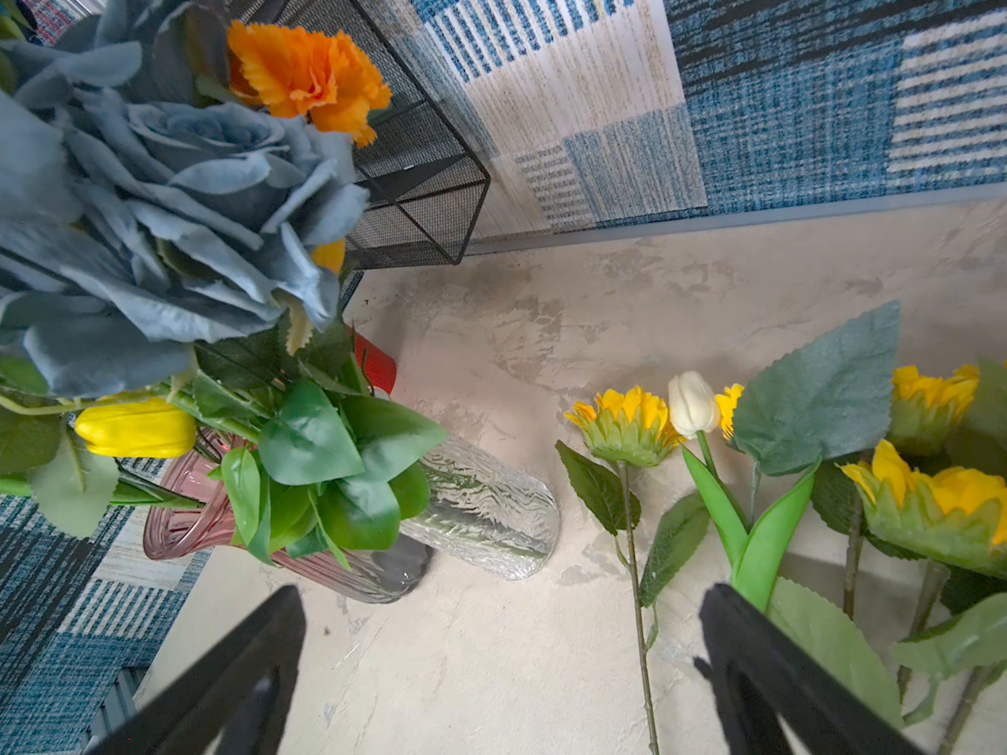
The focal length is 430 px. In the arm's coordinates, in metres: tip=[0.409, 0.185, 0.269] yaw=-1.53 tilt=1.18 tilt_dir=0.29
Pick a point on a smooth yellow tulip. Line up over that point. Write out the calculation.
Smooth yellow tulip: pixel (134, 428)
Spot straight below the gripper: (712, 684)
Gap right in the image ~ -0.181 m
Gap up in the image ~ 0.081 m
Image right, in the arm's axes = (cos(yaw), sin(yaw)) = (cos(-1.53), sin(-1.53)) = (0.041, -0.999)
Image up, in the arm's axes = (-sin(yaw), cos(yaw)) = (0.999, 0.041)
Move = gap right * image right + gap up * image up = -0.181 * (0.041, -0.999) + 0.081 * (0.999, 0.041) = (0.073, 0.184) m
New position = tip + move = (0.409, 0.185) + (0.073, 0.184) = (0.482, 0.369) m
Length of the move = sqrt(0.073**2 + 0.184**2) = 0.198 m
Already lined up (within 0.02 m)? 0.198 >= 0.02, so no
